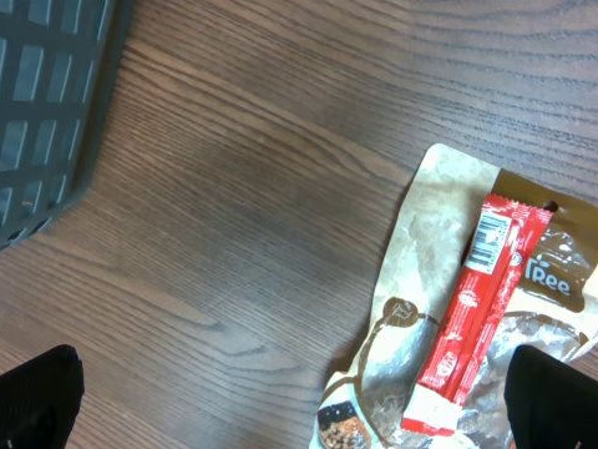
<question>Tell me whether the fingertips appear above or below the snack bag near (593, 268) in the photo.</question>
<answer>Below.</answer>
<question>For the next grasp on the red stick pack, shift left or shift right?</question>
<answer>Right.</answer>
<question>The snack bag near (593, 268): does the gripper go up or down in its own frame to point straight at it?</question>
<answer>Down.</answer>
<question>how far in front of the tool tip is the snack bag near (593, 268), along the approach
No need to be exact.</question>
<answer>124 millimeters.</answer>
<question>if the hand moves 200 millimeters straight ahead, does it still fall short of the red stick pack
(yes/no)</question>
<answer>No.</answer>
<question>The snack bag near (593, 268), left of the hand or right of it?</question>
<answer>Right.</answer>
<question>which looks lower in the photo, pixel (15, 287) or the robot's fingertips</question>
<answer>The robot's fingertips.</answer>
